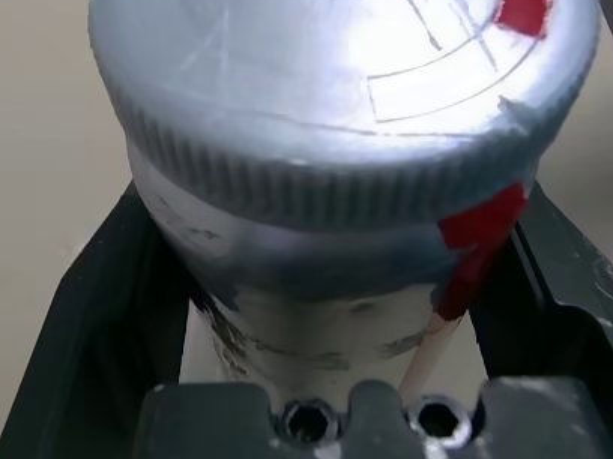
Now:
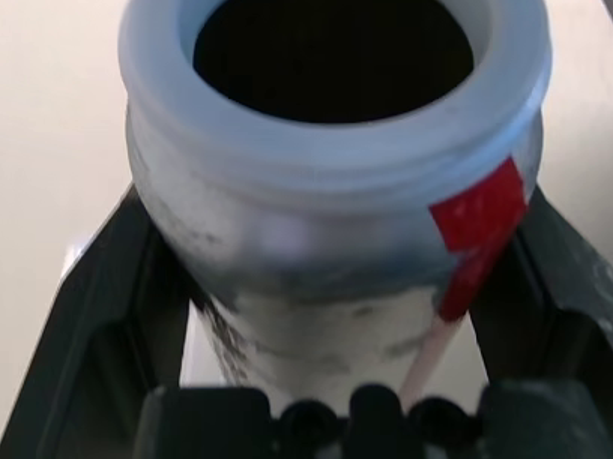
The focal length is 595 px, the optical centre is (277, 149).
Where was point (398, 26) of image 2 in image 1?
moved
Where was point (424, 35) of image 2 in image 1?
moved
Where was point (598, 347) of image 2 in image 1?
on the gripper
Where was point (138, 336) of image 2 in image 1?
on the gripper
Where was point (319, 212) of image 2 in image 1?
moved
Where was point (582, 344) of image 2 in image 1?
on the gripper
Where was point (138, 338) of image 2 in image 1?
on the gripper
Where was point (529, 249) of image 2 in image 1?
on the gripper
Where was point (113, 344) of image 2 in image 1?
on the gripper
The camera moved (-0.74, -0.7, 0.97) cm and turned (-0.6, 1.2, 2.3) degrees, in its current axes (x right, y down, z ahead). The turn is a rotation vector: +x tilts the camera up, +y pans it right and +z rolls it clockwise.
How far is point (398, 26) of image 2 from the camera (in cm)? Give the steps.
Same point in image 1: it moved, so can't triangulate
Estimated depth ≈ 9.1 cm
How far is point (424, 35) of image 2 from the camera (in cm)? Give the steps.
Same point in image 1: it moved, so can't triangulate
Estimated depth ≈ 8.9 cm
